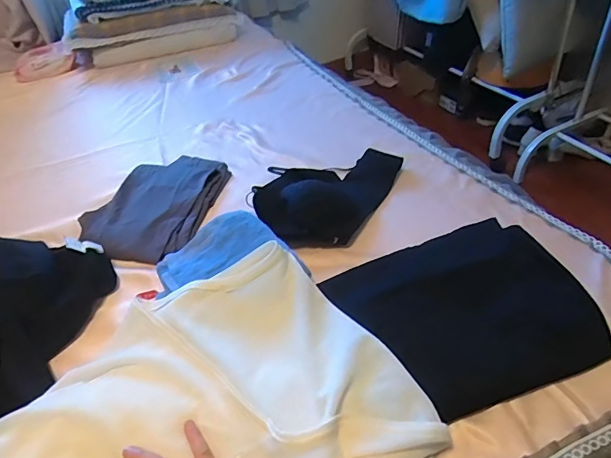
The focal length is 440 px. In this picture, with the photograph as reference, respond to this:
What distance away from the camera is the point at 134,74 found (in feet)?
4.477

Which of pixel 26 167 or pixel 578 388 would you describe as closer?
pixel 578 388

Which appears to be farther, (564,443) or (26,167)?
(26,167)

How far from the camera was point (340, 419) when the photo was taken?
17.52 inches

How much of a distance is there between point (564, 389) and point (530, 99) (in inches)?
50.40

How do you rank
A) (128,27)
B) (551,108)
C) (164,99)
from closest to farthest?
1. (164,99)
2. (128,27)
3. (551,108)

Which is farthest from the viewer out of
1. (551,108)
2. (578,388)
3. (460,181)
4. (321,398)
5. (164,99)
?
(551,108)

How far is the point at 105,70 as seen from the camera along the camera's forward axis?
1.405 m

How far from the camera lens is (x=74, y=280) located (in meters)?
0.660

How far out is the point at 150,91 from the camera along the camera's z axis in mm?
1242

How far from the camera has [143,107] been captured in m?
1.171

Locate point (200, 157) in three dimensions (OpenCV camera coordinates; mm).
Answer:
(-220, -149, 934)

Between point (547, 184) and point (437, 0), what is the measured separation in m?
0.729

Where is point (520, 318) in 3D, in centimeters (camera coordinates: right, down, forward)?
(28.4, 11.9, 58.6)

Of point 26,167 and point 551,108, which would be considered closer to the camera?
point 26,167

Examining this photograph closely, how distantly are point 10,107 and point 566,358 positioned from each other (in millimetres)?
1487

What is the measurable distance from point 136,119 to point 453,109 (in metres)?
1.333

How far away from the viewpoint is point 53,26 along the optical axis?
1552mm

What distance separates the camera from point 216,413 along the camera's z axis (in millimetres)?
481

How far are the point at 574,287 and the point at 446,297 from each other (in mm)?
165

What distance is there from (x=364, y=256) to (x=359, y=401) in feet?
0.870

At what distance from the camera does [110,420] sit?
49.2 centimetres

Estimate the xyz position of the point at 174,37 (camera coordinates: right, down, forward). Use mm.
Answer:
(-432, -631, 1475)
